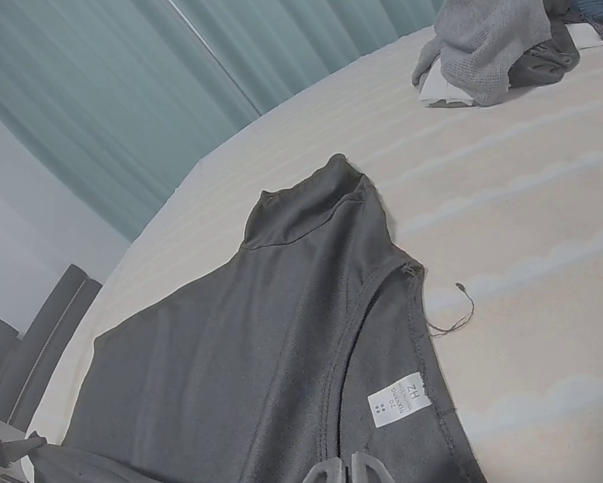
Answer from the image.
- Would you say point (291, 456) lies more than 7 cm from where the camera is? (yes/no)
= Yes
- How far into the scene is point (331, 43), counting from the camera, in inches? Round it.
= 52
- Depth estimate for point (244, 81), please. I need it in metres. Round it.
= 1.51
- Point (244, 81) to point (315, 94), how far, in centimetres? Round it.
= 70
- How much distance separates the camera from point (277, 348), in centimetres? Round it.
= 21
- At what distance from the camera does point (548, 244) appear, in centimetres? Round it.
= 15
